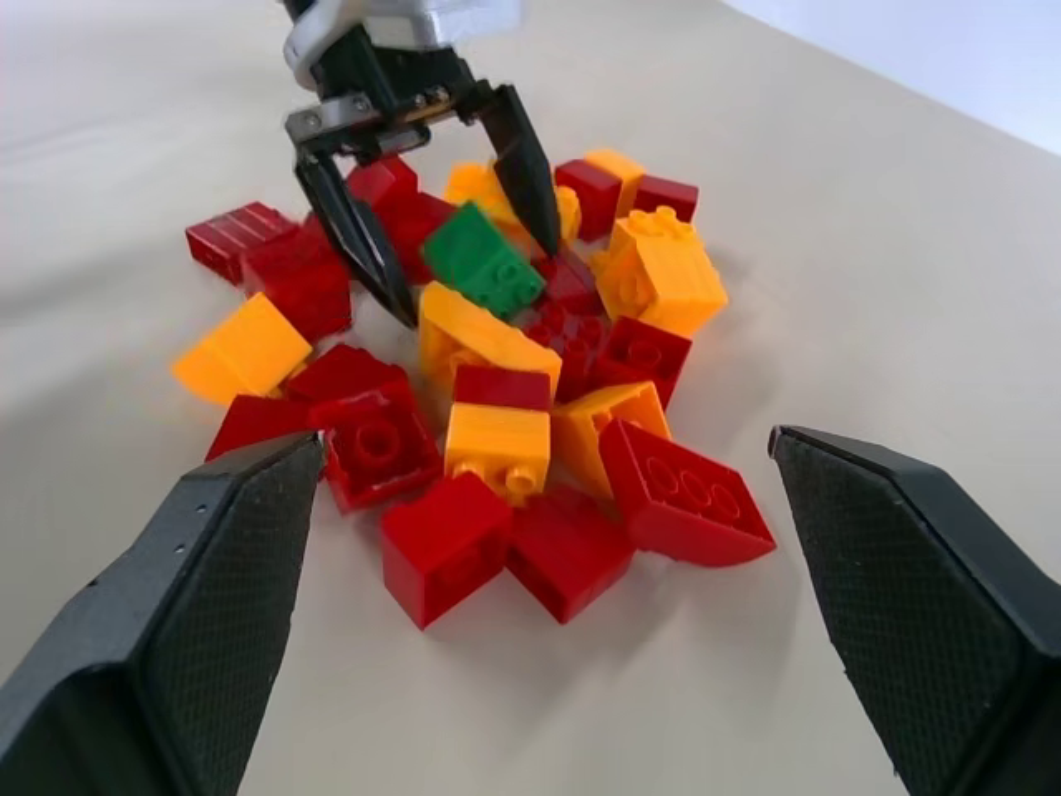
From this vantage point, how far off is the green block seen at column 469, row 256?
Around 24.0 cm
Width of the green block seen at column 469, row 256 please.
Around 2.6 cm
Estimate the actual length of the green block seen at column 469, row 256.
Around 4.2 cm
